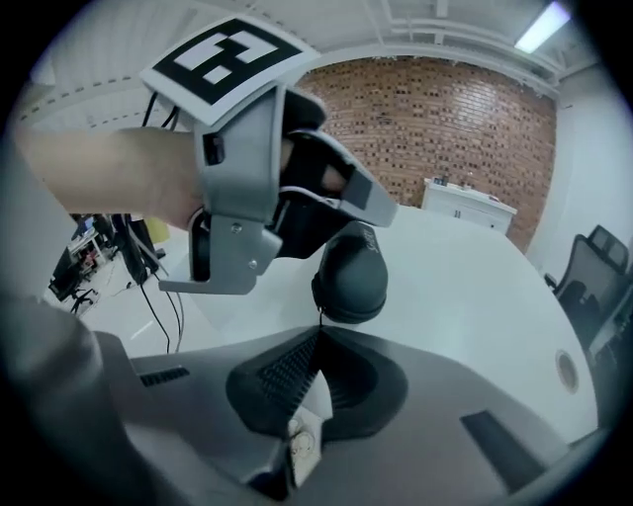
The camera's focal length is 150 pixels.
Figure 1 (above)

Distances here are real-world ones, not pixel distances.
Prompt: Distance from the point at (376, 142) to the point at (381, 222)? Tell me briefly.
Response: Looks like 215.8 centimeters.

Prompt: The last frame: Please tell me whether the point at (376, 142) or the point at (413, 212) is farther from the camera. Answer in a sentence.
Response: The point at (376, 142) is farther.

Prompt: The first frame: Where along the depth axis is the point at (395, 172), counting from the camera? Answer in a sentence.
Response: The camera is 169.4 centimeters from the point at (395, 172).

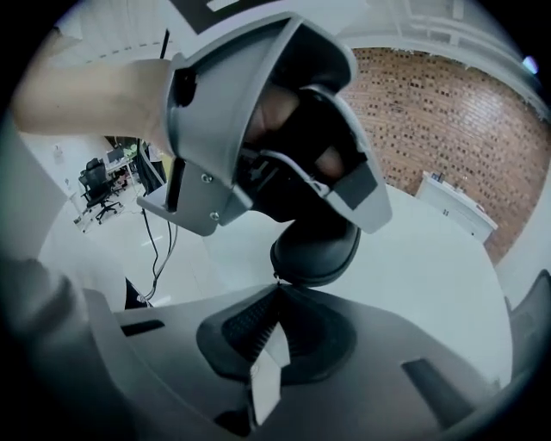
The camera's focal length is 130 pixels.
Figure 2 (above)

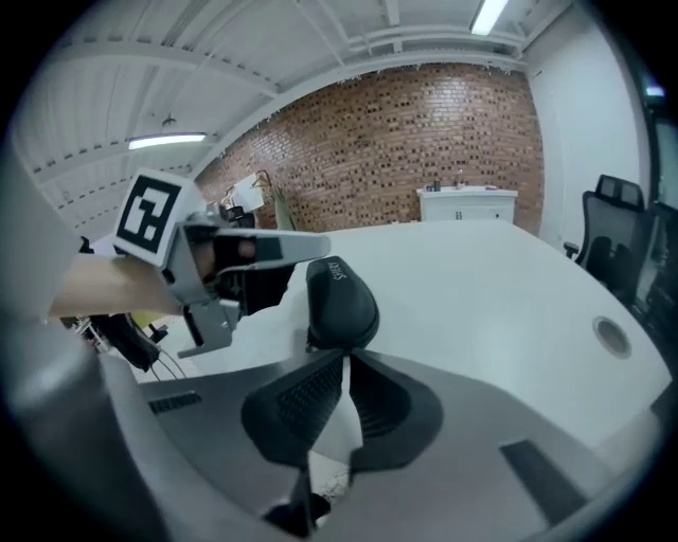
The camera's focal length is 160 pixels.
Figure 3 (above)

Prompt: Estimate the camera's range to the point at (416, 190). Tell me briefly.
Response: Around 175.7 centimeters.

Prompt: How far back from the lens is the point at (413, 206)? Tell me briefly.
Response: Roughly 186.0 centimeters from the viewpoint.

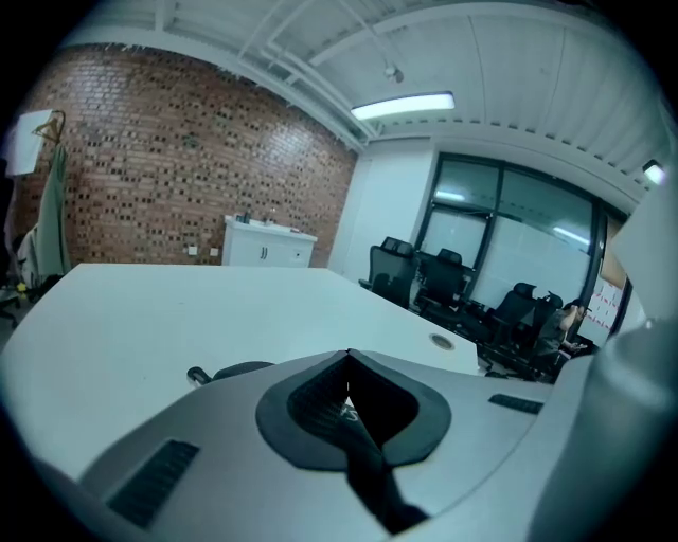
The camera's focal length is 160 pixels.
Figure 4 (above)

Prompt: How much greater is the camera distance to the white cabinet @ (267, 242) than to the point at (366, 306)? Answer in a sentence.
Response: It's 113.1 centimeters deeper.

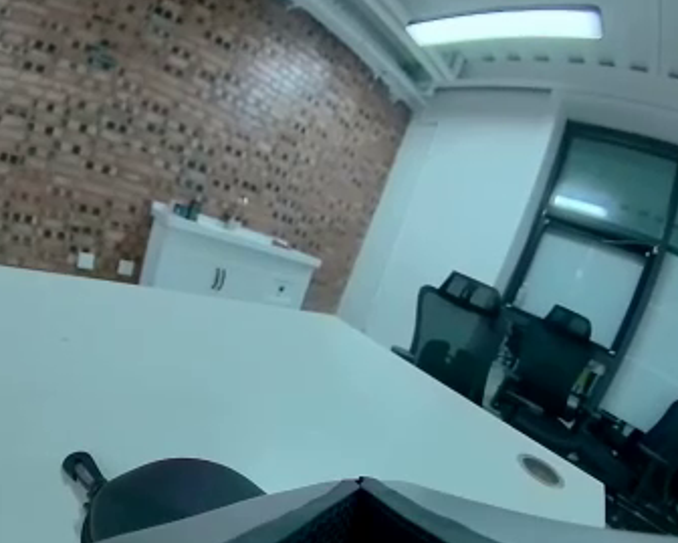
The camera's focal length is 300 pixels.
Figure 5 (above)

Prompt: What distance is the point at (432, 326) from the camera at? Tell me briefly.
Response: Approximately 151.4 centimeters.

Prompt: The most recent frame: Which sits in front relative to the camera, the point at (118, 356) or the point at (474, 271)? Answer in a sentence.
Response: Pretty sure it's the point at (118, 356).

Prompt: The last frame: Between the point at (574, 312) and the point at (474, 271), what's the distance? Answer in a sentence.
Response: My estimate is 76.6 centimeters.

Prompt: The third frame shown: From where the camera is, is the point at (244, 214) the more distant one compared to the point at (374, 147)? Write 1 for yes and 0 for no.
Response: 1

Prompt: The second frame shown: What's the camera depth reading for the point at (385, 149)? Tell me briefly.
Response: Roughly 136.9 centimeters from the viewpoint.

